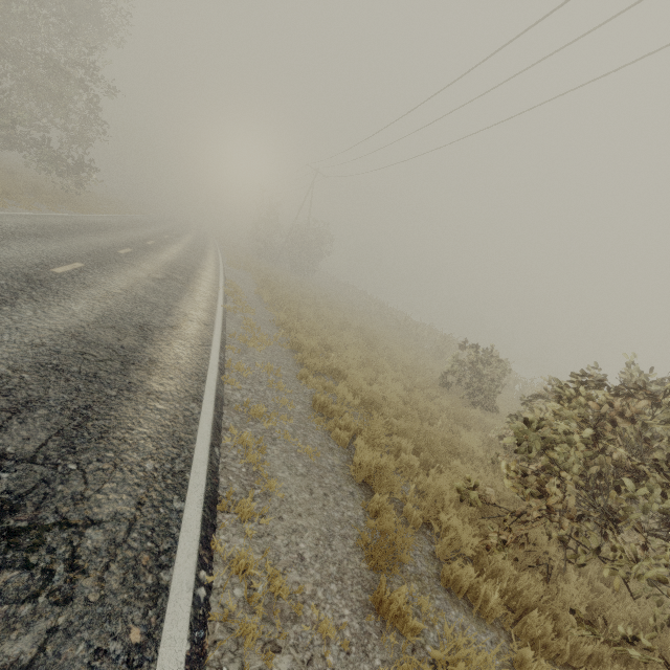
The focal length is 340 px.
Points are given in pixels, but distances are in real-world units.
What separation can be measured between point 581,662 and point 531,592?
2.29 feet

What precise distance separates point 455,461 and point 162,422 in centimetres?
478

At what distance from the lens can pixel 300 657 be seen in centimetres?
252

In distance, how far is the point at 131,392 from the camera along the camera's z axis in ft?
14.6

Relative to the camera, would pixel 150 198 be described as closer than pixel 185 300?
No

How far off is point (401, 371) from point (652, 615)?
8224 mm

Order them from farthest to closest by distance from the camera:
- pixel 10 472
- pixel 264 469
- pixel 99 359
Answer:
pixel 99 359 > pixel 264 469 > pixel 10 472

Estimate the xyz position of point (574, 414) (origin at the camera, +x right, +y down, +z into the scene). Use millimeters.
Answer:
(3322, 1098, 4652)

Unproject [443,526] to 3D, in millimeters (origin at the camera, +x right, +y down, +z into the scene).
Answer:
(1358, 2395, 4199)

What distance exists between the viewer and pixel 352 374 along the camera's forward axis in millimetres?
9773

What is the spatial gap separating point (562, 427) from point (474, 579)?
214 centimetres

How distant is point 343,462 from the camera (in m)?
5.35

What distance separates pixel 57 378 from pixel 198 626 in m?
3.32

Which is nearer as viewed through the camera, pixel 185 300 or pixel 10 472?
pixel 10 472

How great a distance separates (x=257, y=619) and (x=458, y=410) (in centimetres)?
784

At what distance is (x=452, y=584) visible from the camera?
3.77 metres

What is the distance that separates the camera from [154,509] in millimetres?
3000

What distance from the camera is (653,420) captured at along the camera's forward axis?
4492 mm

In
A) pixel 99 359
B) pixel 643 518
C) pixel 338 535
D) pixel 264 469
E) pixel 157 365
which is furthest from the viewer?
pixel 643 518

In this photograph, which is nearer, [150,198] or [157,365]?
[157,365]

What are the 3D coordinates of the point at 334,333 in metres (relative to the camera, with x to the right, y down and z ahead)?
(-0.02, -0.07, 14.25)

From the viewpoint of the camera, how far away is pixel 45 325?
16.7ft

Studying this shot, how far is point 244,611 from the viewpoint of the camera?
264 cm
